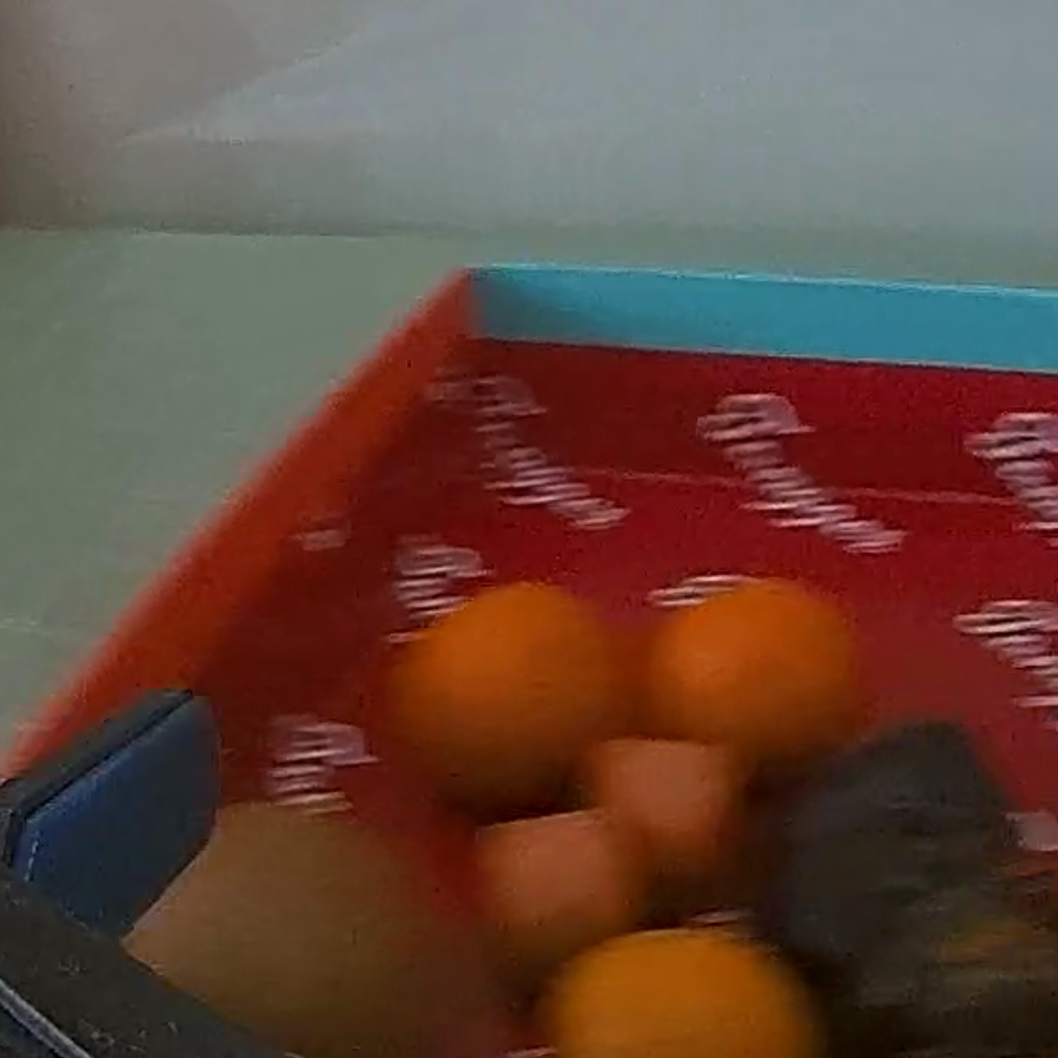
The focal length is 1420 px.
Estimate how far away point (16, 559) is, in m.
0.348
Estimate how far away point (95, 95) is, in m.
0.612
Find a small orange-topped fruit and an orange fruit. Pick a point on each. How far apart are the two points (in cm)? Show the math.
Small orange-topped fruit: pixel (755, 672), depth ≈ 24.7 cm
Orange fruit: pixel (651, 1011), depth ≈ 17.5 cm
Offset across the image ≈ 3.6 cm
Depth offset = 24.7 - 17.5 = 7.2 cm
Distance = √(offset across the image² + depth offset²) = √(3.6² + 7.2²) = 8.0 cm
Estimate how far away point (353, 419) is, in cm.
30.3
